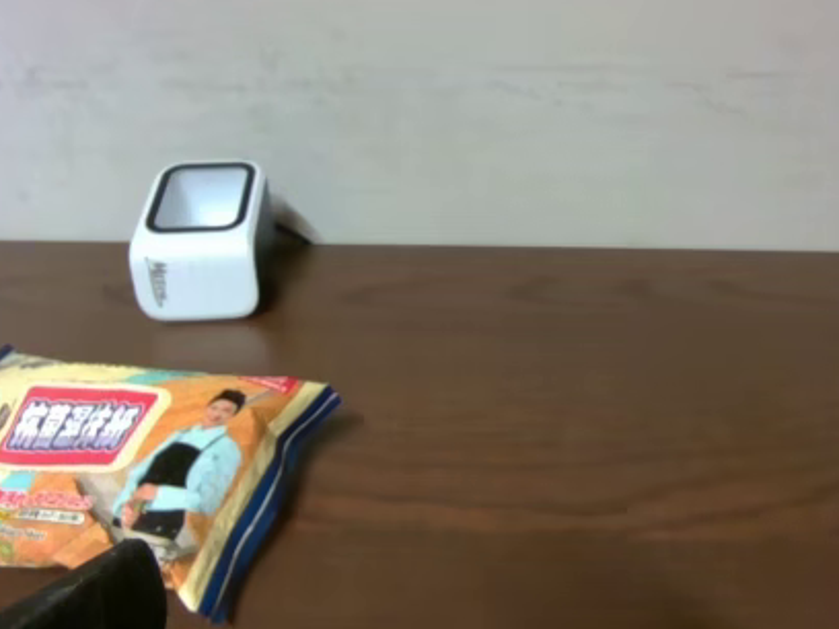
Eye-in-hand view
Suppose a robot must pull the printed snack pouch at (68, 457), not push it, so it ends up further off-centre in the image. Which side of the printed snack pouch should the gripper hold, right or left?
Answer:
left
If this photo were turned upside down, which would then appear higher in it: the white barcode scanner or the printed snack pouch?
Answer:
the printed snack pouch
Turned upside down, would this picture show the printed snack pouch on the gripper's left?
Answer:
no
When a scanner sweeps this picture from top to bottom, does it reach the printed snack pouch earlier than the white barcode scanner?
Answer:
no
